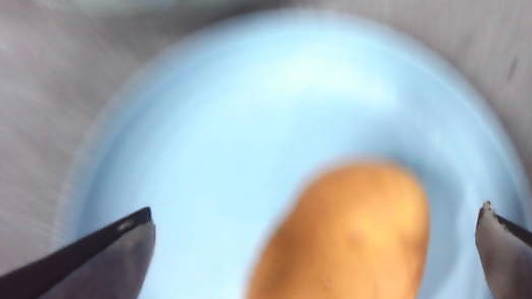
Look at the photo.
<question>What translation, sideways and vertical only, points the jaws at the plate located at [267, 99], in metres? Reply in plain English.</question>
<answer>The move is 0.025 m left and 0.005 m up.</answer>
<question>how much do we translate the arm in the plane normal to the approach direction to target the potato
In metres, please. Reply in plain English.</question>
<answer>0.007 m right and 0.024 m down in the gripper frame.</answer>
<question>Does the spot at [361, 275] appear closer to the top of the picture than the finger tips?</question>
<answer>No.</answer>
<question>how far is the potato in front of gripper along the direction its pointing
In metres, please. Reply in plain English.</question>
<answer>About 0.006 m along the axis.</answer>
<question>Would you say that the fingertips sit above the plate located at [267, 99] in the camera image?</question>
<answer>No.</answer>
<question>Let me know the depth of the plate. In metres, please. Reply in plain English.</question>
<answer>Roughly 0.226 m from the viewpoint.</answer>
